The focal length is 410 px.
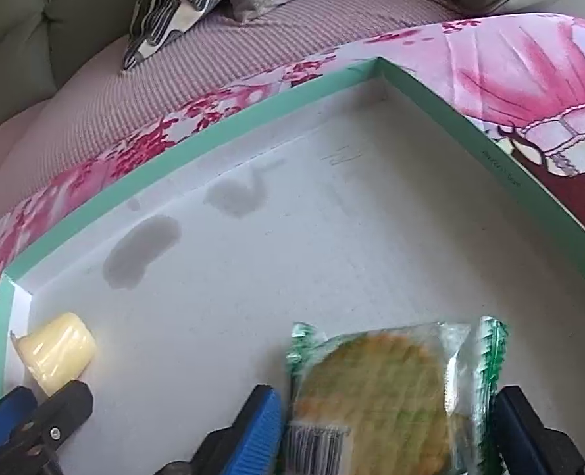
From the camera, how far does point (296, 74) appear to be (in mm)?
306

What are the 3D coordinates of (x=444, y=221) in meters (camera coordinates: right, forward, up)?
(0.066, 0.168, 0.008)

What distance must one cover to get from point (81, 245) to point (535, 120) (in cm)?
29.0

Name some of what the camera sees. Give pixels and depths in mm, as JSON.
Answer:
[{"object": "blurred green-wrapped cracker pack", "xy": [386, 417], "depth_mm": 102}, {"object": "teal-rimmed white tray", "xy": [541, 197], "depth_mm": 131}]

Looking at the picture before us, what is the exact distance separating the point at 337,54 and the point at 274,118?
12.3 centimetres

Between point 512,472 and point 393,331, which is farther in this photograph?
point 393,331

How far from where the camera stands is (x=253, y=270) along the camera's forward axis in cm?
18.7

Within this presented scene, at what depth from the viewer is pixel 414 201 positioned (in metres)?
0.18

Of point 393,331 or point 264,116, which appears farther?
point 264,116

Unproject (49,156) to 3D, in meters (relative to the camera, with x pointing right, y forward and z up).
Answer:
(-0.302, 0.424, 0.105)

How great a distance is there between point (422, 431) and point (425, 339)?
0.03 meters

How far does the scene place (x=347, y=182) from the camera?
20.5 centimetres

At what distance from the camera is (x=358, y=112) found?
236 millimetres

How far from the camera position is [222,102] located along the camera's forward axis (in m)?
0.32

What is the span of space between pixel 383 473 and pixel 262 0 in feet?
1.55

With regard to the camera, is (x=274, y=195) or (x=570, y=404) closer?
(x=570, y=404)

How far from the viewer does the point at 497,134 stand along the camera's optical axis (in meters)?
0.20

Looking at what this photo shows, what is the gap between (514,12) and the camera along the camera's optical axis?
12.85 inches
